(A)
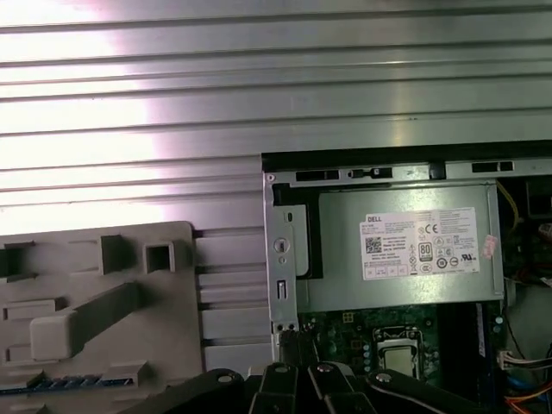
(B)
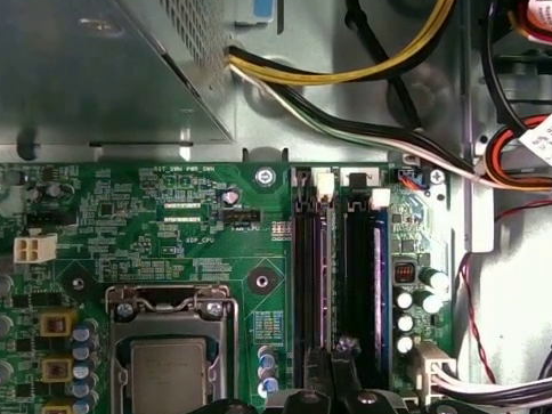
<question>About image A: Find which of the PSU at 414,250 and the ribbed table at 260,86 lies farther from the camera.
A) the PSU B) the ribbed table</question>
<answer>B</answer>
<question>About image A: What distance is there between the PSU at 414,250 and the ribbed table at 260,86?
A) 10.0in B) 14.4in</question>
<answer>A</answer>
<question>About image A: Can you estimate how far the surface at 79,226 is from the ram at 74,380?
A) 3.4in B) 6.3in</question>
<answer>B</answer>
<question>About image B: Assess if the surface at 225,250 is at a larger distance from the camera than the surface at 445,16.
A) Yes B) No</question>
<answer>A</answer>
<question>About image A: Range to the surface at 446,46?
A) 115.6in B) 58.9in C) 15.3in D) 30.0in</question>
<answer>C</answer>
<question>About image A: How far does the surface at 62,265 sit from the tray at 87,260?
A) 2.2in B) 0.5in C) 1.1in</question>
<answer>C</answer>
